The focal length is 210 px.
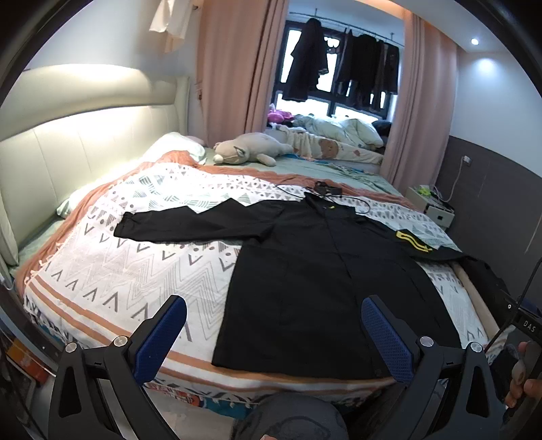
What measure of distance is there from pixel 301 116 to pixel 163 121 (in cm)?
143.4

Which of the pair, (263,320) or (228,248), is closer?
(263,320)

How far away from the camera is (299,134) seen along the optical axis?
167.9cm

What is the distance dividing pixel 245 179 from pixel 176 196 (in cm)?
35.7

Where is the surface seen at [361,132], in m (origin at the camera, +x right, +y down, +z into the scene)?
(0.872, -0.992, 1.714)

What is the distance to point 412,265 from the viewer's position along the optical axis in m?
0.557

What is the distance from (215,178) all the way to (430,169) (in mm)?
2018

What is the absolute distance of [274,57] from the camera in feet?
4.023

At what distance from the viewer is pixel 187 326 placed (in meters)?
0.312

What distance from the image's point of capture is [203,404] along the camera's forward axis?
304 millimetres

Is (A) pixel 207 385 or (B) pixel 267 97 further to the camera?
(B) pixel 267 97

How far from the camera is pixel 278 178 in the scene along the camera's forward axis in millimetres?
1102

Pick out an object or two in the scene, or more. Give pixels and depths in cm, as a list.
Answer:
- plush toy (250, 152): 130.2 cm
- large black coat (322, 270): 49.4 cm
- patterned bedspread (112, 264): 39.0 cm

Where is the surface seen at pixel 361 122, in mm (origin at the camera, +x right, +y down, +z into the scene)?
(880, -1101, 1708)

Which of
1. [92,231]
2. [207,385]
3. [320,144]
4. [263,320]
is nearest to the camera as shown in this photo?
[207,385]

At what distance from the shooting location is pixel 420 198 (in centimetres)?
151.4

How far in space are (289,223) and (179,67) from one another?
166.3cm

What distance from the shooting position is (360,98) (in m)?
1.759
